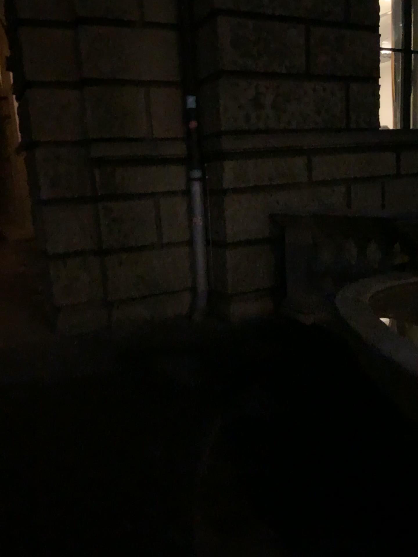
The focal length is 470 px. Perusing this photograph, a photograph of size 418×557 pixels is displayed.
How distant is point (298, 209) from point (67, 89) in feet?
8.01

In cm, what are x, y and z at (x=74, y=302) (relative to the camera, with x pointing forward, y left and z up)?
(453, 131, -29)

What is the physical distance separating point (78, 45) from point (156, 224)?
1729 millimetres

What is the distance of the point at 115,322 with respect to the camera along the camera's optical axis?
182 inches

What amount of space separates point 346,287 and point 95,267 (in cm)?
274

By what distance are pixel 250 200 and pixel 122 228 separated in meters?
1.27

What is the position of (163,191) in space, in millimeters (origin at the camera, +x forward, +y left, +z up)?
(4582, 441, 797)

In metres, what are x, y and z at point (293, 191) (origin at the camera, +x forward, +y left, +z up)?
(4.66, -0.86, 0.81)

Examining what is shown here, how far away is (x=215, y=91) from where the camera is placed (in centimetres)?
421

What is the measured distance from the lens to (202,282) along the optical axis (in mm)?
4828

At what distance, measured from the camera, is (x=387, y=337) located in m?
1.76

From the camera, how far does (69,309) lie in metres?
4.54

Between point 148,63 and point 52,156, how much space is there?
1.24 metres

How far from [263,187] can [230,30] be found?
143cm

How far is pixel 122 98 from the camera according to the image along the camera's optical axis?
4293 millimetres

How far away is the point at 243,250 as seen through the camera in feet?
14.8

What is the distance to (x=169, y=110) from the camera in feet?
14.6

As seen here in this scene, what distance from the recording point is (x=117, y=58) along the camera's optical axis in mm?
4211
